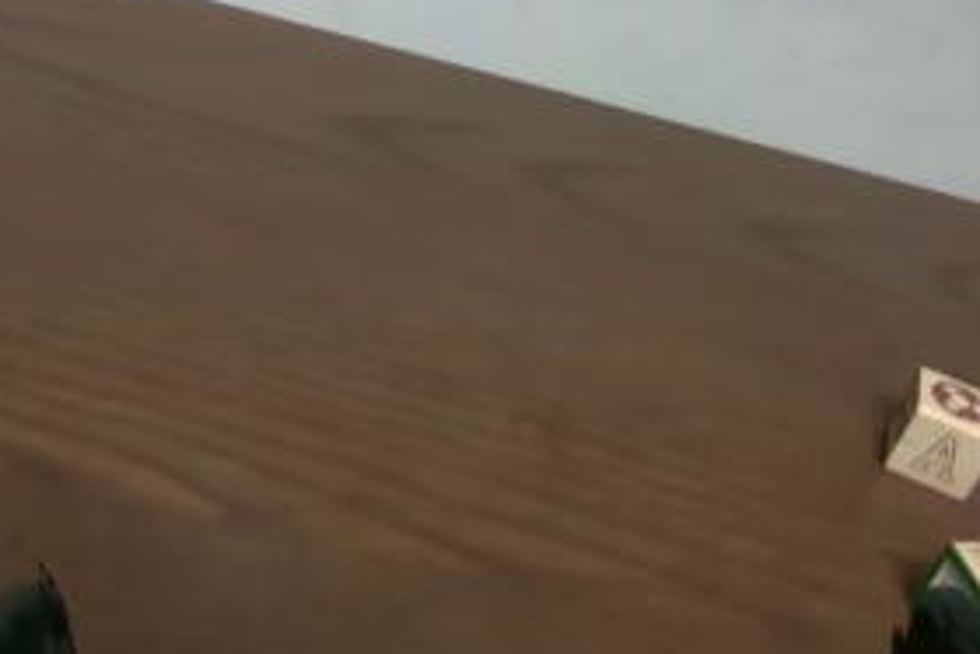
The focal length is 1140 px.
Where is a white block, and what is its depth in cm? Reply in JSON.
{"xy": [950, 421], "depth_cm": 39.3}
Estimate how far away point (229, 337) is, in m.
0.38
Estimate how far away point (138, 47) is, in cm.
53.1
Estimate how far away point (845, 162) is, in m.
0.63
